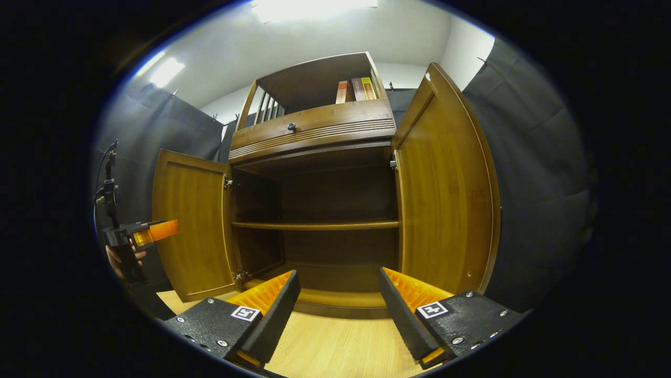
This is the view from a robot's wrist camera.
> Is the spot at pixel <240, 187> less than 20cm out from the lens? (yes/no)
no
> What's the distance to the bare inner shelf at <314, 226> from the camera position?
about 42cm
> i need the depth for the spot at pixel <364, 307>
about 40cm
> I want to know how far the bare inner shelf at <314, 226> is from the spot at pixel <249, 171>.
about 40cm
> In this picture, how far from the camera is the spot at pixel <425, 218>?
about 23cm
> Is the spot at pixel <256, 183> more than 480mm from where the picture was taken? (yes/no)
yes
